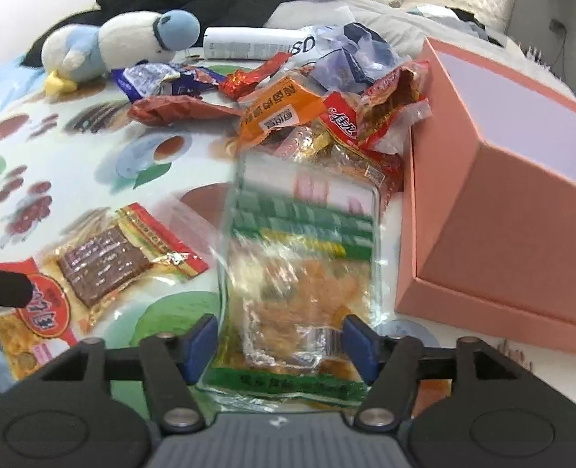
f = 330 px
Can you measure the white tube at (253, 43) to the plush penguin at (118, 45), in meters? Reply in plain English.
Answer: Straight-line distance, the white tube at (253, 43) to the plush penguin at (118, 45): 0.220 metres.
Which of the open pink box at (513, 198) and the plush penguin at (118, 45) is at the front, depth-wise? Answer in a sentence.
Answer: Looking at the open pink box at (513, 198) and the plush penguin at (118, 45), the camera sits closer to the open pink box.
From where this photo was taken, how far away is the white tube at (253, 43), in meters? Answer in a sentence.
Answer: The white tube at (253, 43) lies at roughly 0.487 metres from the camera.
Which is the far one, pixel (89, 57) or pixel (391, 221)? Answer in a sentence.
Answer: Comparing pixel (391, 221) and pixel (89, 57), the more distant object is pixel (89, 57).
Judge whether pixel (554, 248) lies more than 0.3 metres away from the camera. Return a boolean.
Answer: false
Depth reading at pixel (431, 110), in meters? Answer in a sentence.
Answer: By my estimate, pixel (431, 110) is 0.225 metres from the camera.
